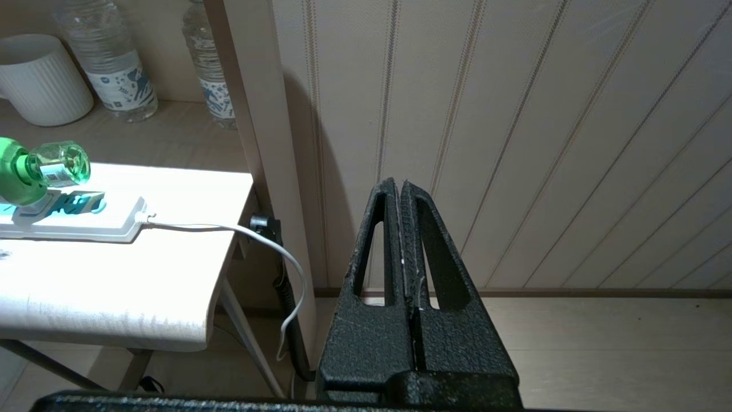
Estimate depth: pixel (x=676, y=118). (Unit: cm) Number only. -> 66.8
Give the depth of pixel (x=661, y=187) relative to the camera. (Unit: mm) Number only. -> 834
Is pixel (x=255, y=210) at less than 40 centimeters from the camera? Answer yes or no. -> No.
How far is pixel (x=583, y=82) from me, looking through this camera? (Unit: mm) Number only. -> 614
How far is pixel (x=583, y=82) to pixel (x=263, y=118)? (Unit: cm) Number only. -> 52.4
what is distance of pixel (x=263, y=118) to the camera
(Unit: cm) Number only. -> 46.0
